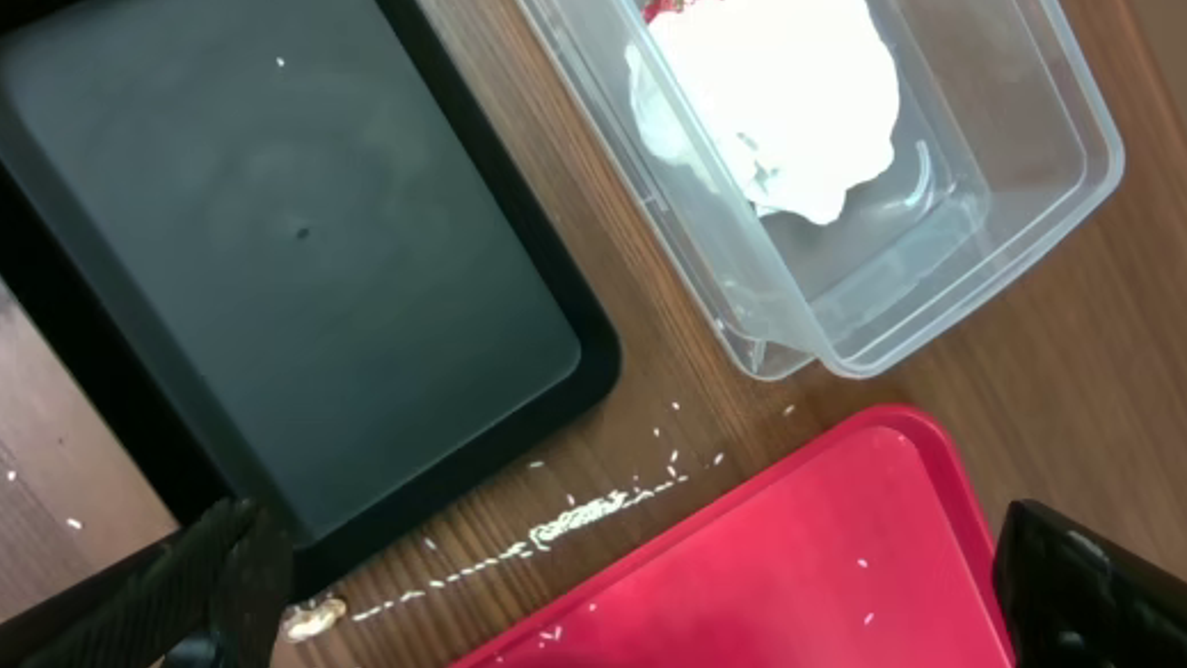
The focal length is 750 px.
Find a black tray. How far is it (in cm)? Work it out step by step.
Location: (206, 147)
Endpoints: (42, 329), (460, 78)
Size in pixels = √((460 - 42)² + (329 - 78)²) = 488 px
True size ≈ 19.5 cm
Distance from the camera = focal length · true size / size in pixels = 750 · 19.5 / 488 = 30.0 cm
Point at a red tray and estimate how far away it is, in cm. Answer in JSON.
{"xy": [815, 584], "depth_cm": 40.5}
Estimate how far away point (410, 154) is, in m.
0.346
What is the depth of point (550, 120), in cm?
36.7
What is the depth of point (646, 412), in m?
0.380
